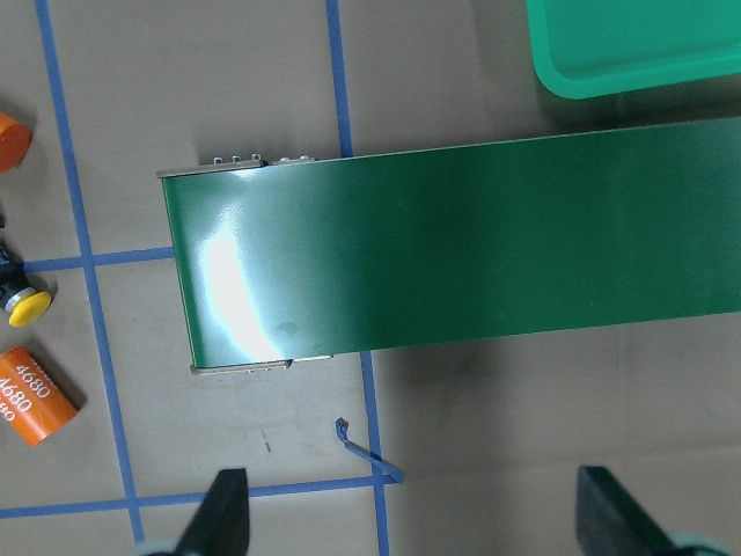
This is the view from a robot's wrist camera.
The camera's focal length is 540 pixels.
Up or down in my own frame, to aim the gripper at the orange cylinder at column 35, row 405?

Move down.

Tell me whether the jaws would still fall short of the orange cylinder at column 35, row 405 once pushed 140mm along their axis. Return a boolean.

true

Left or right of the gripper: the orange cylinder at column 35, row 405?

Hmm, left.

